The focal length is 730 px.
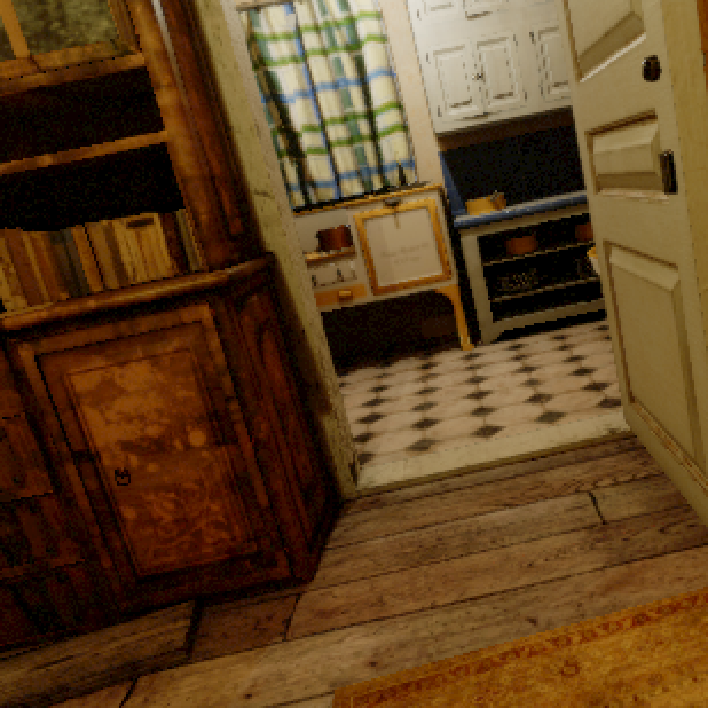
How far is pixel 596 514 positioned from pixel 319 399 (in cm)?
109

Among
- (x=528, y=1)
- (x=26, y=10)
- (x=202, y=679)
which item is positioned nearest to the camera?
(x=202, y=679)

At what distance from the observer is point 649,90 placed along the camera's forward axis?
160 cm

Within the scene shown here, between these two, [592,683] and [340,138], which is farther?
[340,138]

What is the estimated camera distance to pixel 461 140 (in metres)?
5.01

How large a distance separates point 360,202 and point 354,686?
3.30m

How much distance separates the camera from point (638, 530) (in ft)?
6.54

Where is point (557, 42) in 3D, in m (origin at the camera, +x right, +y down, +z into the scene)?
(1.26, -1.90, 4.34)

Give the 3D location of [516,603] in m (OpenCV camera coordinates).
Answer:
(0.43, 0.65, 1.84)

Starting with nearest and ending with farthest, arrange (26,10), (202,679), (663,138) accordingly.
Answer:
(663,138)
(202,679)
(26,10)

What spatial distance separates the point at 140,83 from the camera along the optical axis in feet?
7.81

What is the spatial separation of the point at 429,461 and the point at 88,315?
1.35m

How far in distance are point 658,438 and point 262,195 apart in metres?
1.55

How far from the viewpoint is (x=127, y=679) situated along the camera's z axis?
207 centimetres

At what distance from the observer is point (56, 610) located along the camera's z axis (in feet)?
7.90

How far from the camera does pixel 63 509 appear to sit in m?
2.32

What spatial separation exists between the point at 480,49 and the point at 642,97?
9.92 feet

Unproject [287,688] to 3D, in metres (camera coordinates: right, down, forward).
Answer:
(-0.14, 0.80, 1.81)

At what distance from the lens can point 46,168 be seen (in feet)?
7.49

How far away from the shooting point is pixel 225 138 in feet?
8.31

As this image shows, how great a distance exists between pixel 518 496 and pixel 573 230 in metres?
3.02

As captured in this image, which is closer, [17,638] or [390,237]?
[17,638]
